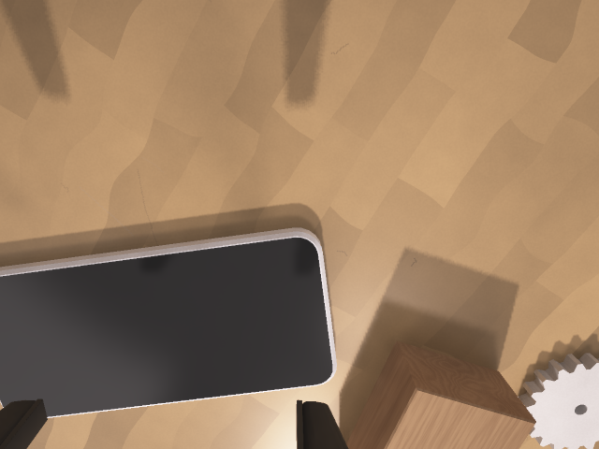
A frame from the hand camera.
distance from camera to the phone at [154, 323]: 17 cm
the gear at [578, 401] camera distance: 19 cm
the spot at pixel [475, 86] or the spot at pixel [527, 277] in front: the spot at pixel [475, 86]
the spot at pixel [348, 157] z distance from camera: 16 cm
the spot at pixel [443, 193] camera distance: 17 cm
closest between the spot at pixel [252, 407] and the spot at pixel [343, 238]: the spot at pixel [343, 238]
the spot at pixel [352, 183] depth from viewpoint: 16 cm
